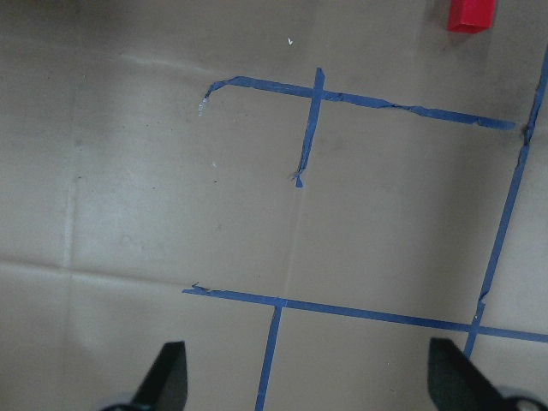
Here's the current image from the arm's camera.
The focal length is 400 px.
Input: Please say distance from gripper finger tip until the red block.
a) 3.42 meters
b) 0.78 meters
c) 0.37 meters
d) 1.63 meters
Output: c
